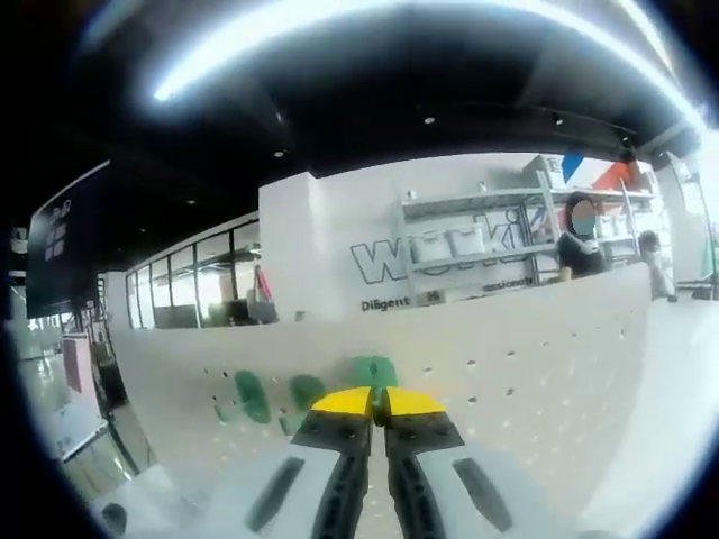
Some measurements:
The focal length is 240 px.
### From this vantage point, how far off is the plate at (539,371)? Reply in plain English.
The plate at (539,371) lies at roughly 11.6cm from the camera.

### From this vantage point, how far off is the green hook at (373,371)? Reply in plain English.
The green hook at (373,371) lies at roughly 12.9cm from the camera.

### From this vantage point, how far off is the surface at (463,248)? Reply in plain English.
The surface at (463,248) lies at roughly 190.0cm from the camera.

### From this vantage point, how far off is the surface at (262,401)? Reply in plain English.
The surface at (262,401) lies at roughly 14.2cm from the camera.

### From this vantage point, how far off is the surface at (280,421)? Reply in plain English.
The surface at (280,421) lies at roughly 13.9cm from the camera.

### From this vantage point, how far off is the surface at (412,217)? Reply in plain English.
The surface at (412,217) lies at roughly 234.0cm from the camera.

